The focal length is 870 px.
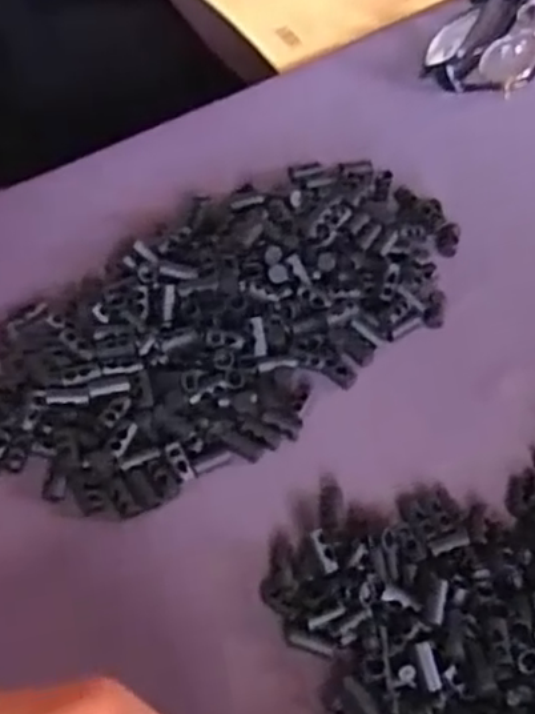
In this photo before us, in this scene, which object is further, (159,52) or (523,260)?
(159,52)

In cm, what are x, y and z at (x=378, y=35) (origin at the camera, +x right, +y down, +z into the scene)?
(7.2, -20.9, 58.0)

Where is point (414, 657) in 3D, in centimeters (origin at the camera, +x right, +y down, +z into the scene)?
(5.6, 11.4, 32.5)

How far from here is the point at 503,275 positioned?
0.465m

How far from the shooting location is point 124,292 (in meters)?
0.410

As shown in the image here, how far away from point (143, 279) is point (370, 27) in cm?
29.5

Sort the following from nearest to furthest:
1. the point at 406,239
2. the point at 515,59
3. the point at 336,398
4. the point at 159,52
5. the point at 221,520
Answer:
the point at 221,520 → the point at 336,398 → the point at 406,239 → the point at 515,59 → the point at 159,52

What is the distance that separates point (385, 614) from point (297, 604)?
0.114ft

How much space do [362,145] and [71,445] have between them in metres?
0.247

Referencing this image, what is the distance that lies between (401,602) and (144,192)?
0.254 m

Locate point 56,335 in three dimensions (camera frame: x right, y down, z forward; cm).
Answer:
(-9.6, -1.0, 39.5)

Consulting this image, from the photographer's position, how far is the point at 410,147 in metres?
0.506

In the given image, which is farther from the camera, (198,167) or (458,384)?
(198,167)

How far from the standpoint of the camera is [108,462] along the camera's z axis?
366mm

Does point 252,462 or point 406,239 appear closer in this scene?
point 252,462

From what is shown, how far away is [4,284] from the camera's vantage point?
427mm

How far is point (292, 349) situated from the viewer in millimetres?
404

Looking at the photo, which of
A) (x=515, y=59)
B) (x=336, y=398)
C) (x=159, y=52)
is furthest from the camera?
(x=159, y=52)

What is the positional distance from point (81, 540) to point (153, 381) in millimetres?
75

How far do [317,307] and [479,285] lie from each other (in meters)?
0.098

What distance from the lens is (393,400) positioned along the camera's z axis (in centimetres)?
41.3

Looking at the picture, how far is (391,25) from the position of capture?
1.941 feet

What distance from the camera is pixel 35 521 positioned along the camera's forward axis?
1.180 feet
